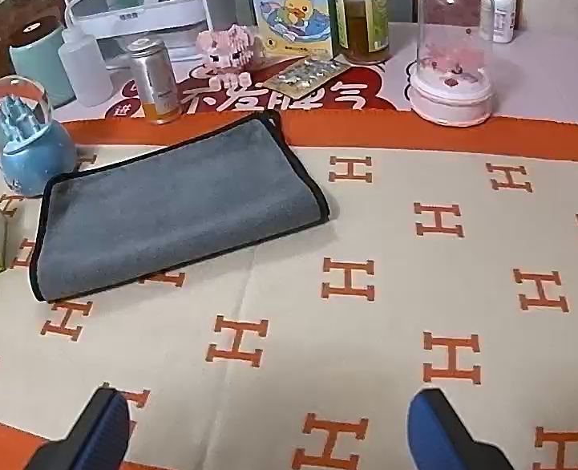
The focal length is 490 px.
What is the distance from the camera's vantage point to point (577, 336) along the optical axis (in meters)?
0.355

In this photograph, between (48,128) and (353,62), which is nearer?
(48,128)

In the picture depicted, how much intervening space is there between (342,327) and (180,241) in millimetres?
170

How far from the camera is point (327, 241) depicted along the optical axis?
0.457 meters

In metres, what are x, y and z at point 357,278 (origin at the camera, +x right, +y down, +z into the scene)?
(0.059, 0.038, 0.424)

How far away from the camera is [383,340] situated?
0.380m

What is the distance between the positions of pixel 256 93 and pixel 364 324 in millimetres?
390

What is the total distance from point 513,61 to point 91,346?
686 mm

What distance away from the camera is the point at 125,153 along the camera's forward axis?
597 mm

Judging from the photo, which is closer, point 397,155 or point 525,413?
point 525,413

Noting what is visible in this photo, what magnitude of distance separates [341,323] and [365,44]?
436 mm

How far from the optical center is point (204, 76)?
2.335ft

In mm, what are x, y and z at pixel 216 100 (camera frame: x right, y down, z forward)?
(-98, -187, 658)

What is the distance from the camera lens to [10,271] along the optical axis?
18.92 inches

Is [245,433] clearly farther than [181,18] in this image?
No

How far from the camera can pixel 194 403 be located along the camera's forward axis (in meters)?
0.359

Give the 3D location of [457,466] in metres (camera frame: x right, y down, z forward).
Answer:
(0.035, 0.047, 0.089)

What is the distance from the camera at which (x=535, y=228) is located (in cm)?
43.8

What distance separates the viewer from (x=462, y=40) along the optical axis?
1.645 feet

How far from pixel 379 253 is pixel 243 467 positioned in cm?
22.2

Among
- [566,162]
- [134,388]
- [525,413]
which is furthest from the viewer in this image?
[566,162]

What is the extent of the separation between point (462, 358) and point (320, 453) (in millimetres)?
133

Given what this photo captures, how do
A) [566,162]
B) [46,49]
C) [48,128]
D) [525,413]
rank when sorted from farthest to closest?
[46,49]
[48,128]
[566,162]
[525,413]
